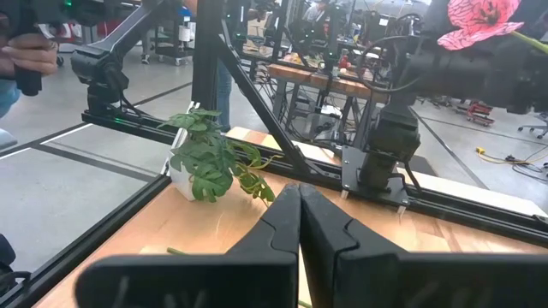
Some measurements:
In this image, the depth of pixel column 359, row 177 is roughly 54 cm.
In this image, the depth of pixel column 223, row 182 is roughly 37 cm.
In this image, the depth of pixel column 334, row 134 is roughly 278 cm.
In this image, the depth of pixel column 193, row 124 is roughly 39 cm.
In this image, the depth of pixel column 72, row 140 is roughly 206 cm.
In this image, the depth of pixel column 128, row 175 is roughly 179 cm.
The camera sees pixel column 50, row 204 at a depth of 145 cm.
